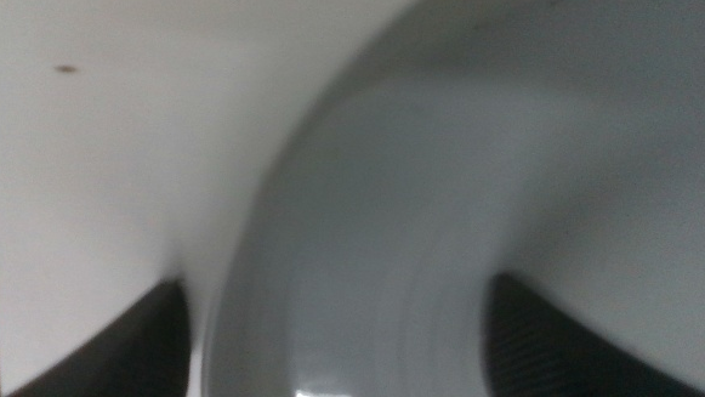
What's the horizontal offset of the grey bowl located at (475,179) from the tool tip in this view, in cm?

2.9 centimetres right to line up with the grey bowl located at (475,179).

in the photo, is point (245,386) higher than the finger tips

No.

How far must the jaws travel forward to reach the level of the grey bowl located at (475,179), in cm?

It's 1.0 centimetres.

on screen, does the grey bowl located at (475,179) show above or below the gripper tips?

In the photo, the grey bowl located at (475,179) is above the gripper tips.

